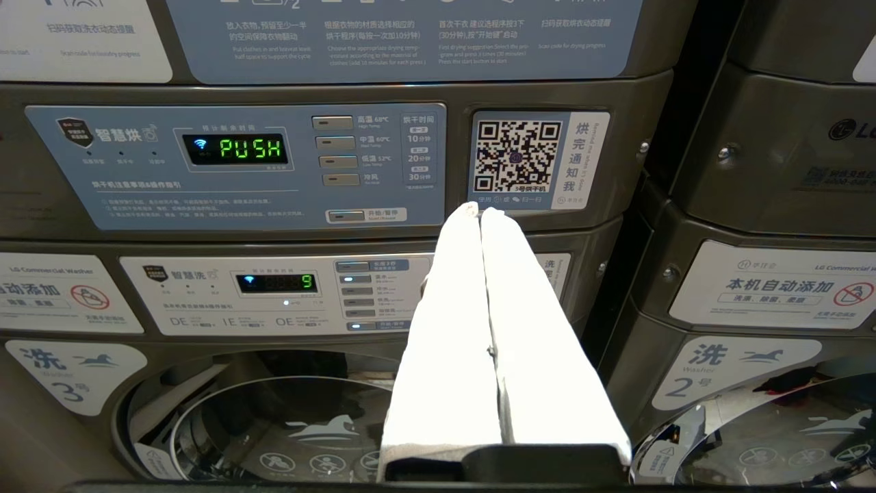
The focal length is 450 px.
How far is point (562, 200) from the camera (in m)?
0.373
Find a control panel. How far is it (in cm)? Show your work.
Position in the image: (233, 164)
Opposite edges: (60, 169), (444, 166)
Size in pixels = sqrt((444 - 60)**2 + (169 - 166)**2) = 384 px
Real size ~ 28.9 cm
Distance from the camera = focal length * real size / size in pixels = 450 * 28.9 / 384 = 33.9 cm
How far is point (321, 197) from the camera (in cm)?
34.7
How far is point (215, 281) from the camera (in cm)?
40.8
